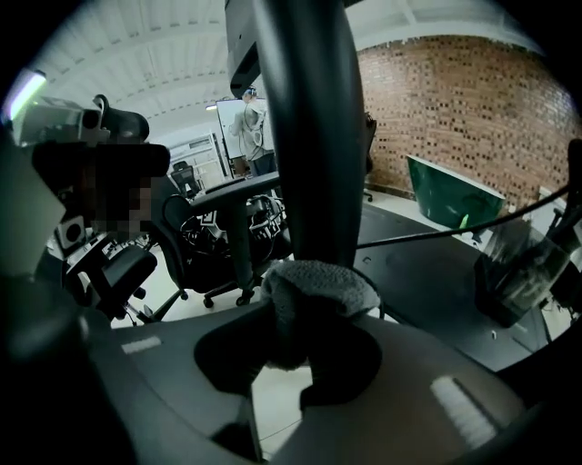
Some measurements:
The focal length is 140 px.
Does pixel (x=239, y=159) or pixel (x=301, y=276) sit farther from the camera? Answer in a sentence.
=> Measured from the camera, the farther of pixel (x=239, y=159) and pixel (x=301, y=276) is pixel (x=239, y=159).
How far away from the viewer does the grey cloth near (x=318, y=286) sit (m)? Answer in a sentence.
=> The scene depth at the grey cloth near (x=318, y=286) is 0.08 m.
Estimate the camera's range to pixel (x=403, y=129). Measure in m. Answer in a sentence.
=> Pixel (x=403, y=129) appears at a camera distance of 1.35 m.
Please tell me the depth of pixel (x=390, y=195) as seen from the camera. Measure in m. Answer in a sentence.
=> In camera coordinates, pixel (x=390, y=195) has a depth of 1.96 m.
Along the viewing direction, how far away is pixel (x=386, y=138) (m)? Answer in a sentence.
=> By my estimate, pixel (x=386, y=138) is 1.63 m from the camera.
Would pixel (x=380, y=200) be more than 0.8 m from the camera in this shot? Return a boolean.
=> True
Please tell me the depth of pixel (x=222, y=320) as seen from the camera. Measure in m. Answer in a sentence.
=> Pixel (x=222, y=320) sits 0.06 m from the camera.
